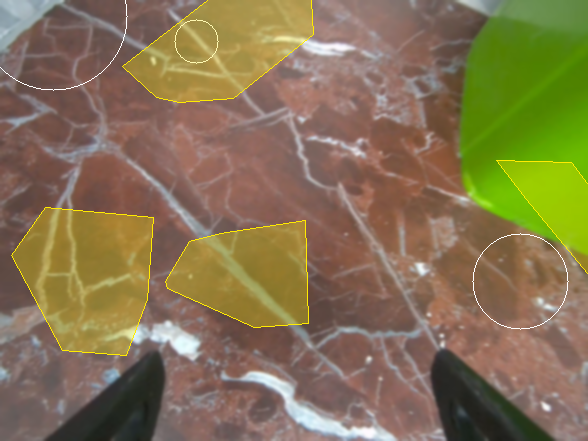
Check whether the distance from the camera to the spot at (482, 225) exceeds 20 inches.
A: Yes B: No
B
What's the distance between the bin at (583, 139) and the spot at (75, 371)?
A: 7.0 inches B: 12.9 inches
B
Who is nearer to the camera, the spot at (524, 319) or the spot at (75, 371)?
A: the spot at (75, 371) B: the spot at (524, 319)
A
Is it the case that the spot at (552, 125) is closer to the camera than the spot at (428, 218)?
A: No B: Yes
B
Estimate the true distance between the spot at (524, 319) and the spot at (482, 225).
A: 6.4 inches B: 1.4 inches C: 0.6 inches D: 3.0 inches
D
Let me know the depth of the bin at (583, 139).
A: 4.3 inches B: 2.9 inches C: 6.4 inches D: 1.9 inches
C
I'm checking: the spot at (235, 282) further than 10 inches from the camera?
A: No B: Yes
A
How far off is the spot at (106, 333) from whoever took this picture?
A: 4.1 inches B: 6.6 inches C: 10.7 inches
B
